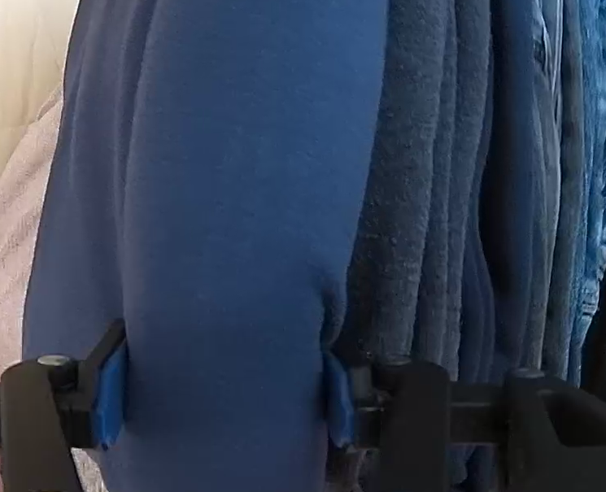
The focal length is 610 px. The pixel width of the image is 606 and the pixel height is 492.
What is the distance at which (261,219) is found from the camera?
11.8cm

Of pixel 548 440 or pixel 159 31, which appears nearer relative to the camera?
pixel 548 440

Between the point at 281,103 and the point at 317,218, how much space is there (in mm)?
24

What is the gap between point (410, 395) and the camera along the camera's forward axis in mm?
94

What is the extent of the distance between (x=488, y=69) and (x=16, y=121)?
0.53 m

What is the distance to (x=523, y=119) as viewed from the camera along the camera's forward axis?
18.9cm

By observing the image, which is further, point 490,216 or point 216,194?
point 490,216

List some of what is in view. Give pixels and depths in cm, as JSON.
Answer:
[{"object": "folded dark blue garment", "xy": [237, 76], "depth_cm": 11.9}]

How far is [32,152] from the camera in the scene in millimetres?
537

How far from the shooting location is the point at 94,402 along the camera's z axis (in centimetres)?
9.8

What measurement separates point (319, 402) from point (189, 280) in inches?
1.40

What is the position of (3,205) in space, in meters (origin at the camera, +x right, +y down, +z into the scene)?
(-0.296, -0.037, 0.555)

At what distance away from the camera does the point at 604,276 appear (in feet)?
0.78

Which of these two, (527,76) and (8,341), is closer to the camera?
(527,76)

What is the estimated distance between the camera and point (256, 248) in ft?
0.38

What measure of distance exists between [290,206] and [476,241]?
85 millimetres

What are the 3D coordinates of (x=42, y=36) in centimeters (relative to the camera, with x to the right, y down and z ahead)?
(-25.5, -20.7, 54.0)

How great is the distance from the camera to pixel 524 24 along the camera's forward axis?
0.19 metres
